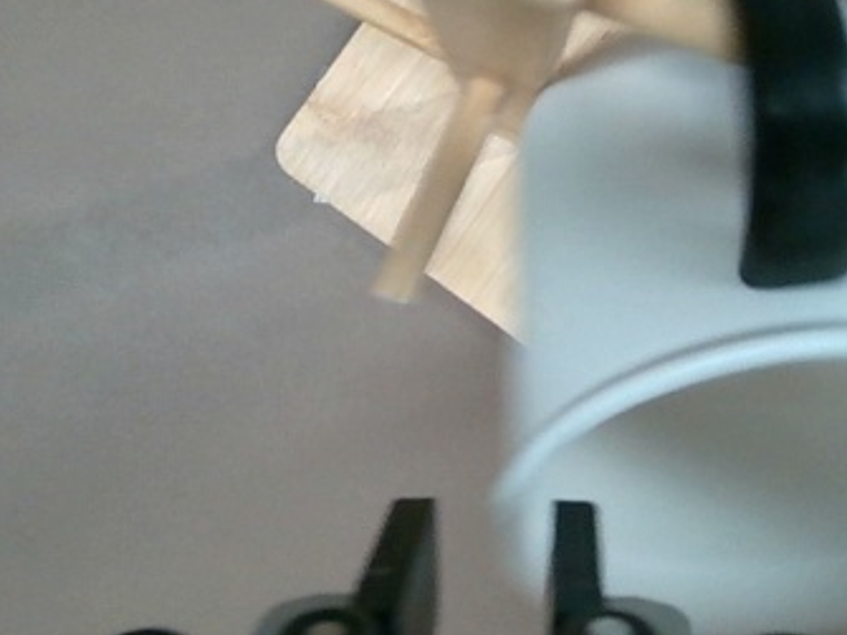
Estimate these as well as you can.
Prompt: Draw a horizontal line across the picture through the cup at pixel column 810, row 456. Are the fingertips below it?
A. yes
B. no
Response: A

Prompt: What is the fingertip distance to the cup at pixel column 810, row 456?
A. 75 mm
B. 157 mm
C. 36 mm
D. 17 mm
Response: A

